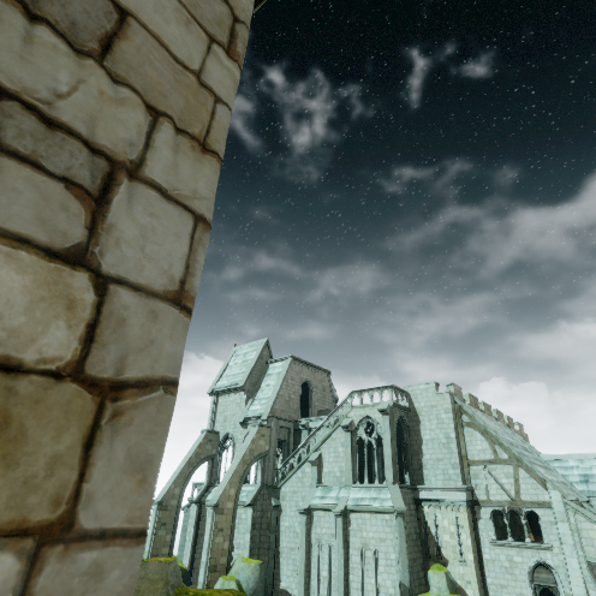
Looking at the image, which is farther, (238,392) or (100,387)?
(238,392)

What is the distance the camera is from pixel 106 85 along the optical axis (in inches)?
40.7

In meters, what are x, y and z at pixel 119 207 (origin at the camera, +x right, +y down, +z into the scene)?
(-0.43, -0.22, 0.96)

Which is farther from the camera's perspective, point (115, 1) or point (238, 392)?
point (238, 392)

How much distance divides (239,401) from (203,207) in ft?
126

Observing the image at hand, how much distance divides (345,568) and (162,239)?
95.3 feet

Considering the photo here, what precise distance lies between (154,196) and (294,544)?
1309 inches

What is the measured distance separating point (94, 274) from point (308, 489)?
32.4 m

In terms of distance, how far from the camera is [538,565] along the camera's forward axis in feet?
71.4

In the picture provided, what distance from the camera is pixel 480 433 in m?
26.1

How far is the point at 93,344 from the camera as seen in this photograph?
845mm

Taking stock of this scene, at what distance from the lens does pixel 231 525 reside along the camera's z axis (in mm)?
28452

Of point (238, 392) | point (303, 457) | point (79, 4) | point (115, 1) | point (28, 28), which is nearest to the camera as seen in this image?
point (28, 28)

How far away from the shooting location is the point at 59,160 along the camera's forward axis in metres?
0.89

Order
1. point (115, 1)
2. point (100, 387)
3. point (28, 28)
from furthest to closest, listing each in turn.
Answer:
point (115, 1)
point (28, 28)
point (100, 387)

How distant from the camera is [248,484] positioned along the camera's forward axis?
3279 cm

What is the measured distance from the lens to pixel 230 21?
5.22 ft

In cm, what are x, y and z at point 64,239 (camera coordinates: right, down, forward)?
(-50, -13, 85)

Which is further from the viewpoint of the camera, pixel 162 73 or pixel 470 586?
pixel 470 586

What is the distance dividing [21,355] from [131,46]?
0.94m

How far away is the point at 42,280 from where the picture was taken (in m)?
0.80

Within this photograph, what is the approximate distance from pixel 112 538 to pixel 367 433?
29.6m

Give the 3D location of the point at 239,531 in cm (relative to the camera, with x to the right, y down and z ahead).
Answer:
(-443, 1814, 3090)
